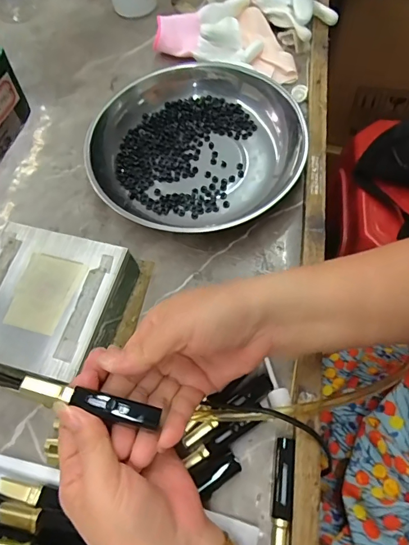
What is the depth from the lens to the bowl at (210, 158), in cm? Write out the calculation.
Opposite edges: (84, 147), (308, 147)
Real span across the view ≈ 24.0 cm
Span in pixels = 308 - 84 = 224 px
Focal length ≈ 410 px
Distance from the camera = focal length · real span / span in pixels = 410 · 24.0 / 224 = 43.9 cm
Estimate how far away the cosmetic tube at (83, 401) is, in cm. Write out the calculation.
Opposite edges: (20, 385), (160, 423)
Real span across the view ≈ 8.5 cm
Span in pixels = √((160 - 20)² + (423 - 385)²) = 145 px
Distance from the camera = focal length · real span / span in pixels = 410 · 8.5 / 145 = 24.0 cm
